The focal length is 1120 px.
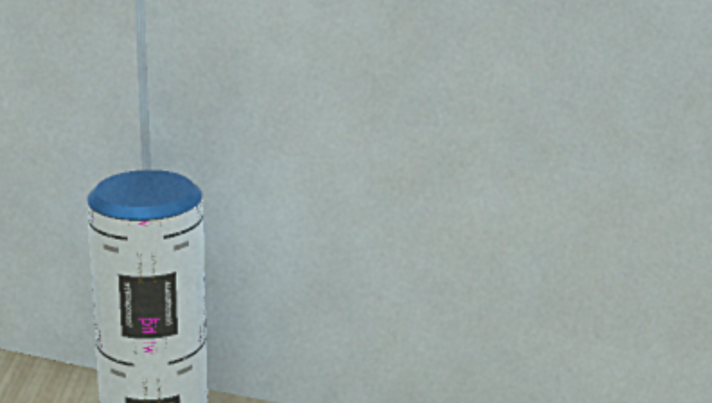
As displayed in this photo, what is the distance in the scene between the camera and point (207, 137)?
1.780 ft

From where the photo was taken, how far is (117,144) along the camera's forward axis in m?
0.55

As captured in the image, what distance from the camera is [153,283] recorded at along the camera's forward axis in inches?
19.53

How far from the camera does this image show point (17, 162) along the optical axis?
571mm

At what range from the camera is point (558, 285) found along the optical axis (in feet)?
1.73

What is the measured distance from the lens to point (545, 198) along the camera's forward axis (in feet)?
1.68

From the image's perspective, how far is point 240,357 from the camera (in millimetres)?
586

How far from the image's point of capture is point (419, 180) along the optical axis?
52.4 centimetres

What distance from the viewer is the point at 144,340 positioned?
0.51 metres
